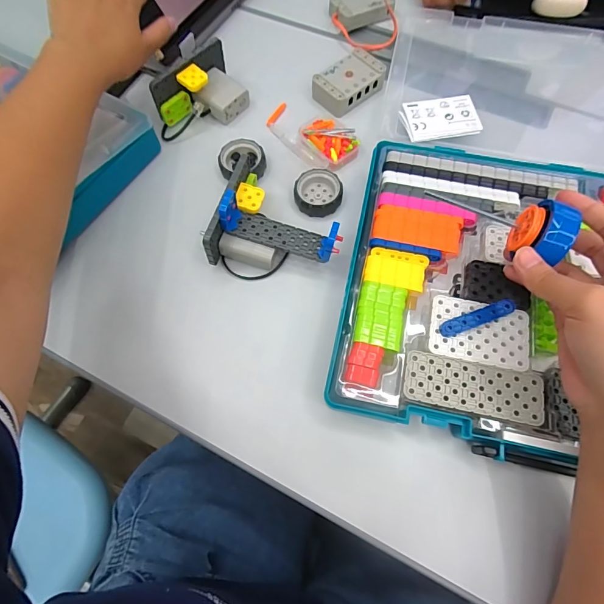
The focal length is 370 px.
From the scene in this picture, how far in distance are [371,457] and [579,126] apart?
416 millimetres

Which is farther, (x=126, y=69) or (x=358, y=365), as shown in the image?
(x=126, y=69)

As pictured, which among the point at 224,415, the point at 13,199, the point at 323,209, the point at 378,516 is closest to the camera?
the point at 13,199

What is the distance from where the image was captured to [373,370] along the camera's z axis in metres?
0.291

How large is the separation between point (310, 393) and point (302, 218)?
176 millimetres

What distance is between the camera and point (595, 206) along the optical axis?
0.254 metres

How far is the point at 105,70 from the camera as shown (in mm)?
320

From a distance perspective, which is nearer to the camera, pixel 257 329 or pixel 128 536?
pixel 257 329

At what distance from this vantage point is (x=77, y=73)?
0.297m

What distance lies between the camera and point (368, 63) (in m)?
0.420

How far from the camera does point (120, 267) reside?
365mm

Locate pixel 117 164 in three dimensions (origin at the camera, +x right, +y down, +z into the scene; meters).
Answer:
(-0.181, -0.136, 0.368)

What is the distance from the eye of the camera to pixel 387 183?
13.63 inches

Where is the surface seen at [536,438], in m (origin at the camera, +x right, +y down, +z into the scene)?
(0.167, 0.097, 0.266)

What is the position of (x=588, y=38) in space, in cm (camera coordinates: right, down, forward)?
(35.5, -32.6, 46.3)

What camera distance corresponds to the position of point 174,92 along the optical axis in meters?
0.394

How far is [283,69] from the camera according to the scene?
45.0 cm

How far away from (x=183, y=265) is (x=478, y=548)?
13.35 inches

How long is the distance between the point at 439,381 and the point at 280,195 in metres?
0.241

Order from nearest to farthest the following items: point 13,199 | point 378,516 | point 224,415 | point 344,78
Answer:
point 13,199, point 378,516, point 224,415, point 344,78

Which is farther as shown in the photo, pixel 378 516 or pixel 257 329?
pixel 257 329

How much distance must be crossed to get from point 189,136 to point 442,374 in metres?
0.362

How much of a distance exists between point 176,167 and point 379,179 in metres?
0.219
